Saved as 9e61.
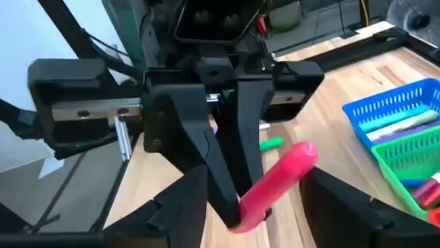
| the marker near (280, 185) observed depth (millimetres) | 98 |
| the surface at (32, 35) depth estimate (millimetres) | 2345 |
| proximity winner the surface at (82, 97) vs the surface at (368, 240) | surface at (368, 240) |
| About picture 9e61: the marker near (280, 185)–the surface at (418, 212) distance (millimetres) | 271 |
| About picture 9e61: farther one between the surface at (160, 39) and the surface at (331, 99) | surface at (331, 99) |
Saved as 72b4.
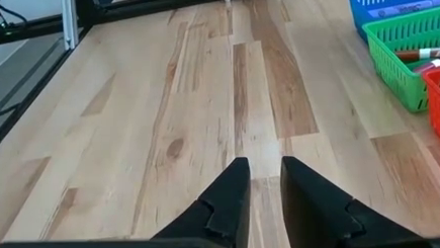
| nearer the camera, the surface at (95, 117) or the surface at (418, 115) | surface at (418, 115) |
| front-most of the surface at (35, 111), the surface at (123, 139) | surface at (123, 139) |
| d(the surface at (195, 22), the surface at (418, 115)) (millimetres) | 429 |
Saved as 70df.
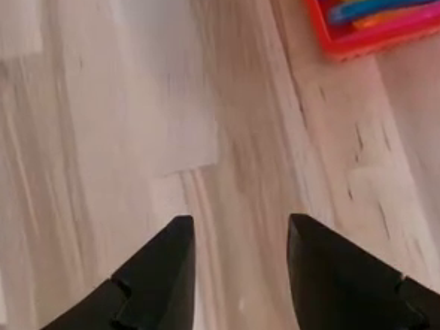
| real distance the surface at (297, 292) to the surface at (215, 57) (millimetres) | 193 |
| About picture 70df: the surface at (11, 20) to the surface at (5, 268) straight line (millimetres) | 143 |
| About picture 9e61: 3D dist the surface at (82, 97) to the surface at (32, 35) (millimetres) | 2779 |
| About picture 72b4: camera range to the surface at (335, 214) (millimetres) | 66 |
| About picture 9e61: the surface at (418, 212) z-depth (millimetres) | 274 |
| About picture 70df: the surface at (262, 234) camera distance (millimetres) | 253 |
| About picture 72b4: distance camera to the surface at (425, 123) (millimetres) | 309 |
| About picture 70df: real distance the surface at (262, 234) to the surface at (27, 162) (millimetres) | 135 |
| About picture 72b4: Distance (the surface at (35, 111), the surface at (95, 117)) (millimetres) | 115 |
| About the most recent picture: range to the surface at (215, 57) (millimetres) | 270 |
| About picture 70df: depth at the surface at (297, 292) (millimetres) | 97 |
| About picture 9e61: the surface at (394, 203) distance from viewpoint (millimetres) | 343 |
